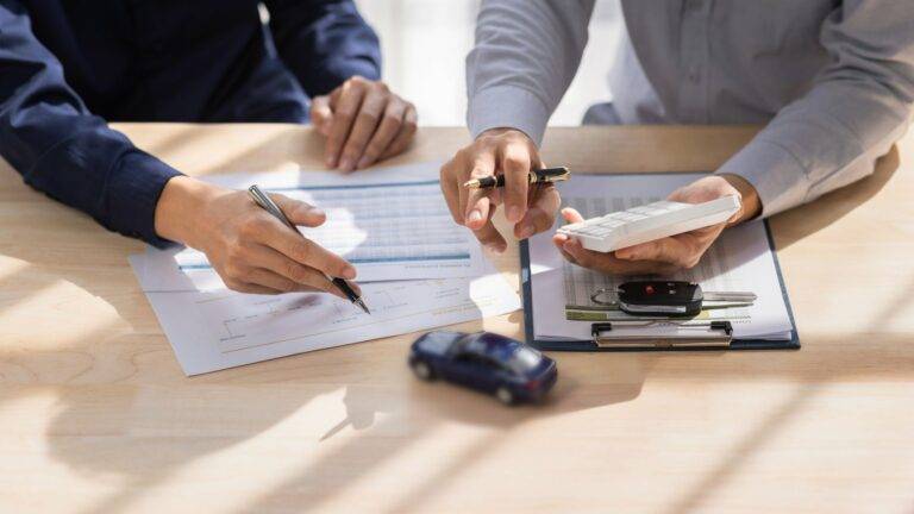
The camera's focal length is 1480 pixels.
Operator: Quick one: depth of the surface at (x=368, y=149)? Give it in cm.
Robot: Along the camera's viewing axis, the surface at (x=368, y=149) is 140.2 cm out.
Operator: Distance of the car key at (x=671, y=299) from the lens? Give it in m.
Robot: Looking through the camera, the car key at (x=671, y=299) is about 1.185 m away.
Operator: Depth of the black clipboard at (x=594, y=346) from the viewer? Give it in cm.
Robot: The black clipboard at (x=594, y=346) lies at roughly 117.0 cm from the camera.
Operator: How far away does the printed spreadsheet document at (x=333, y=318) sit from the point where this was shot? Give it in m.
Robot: In camera coordinates, the printed spreadsheet document at (x=333, y=318) has a depth of 1.201 m.
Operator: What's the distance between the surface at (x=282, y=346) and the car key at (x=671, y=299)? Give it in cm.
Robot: The surface at (x=282, y=346) and the car key at (x=671, y=299) sit about 31.3 cm from each other.
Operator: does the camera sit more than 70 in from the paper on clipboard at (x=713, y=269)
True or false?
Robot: false
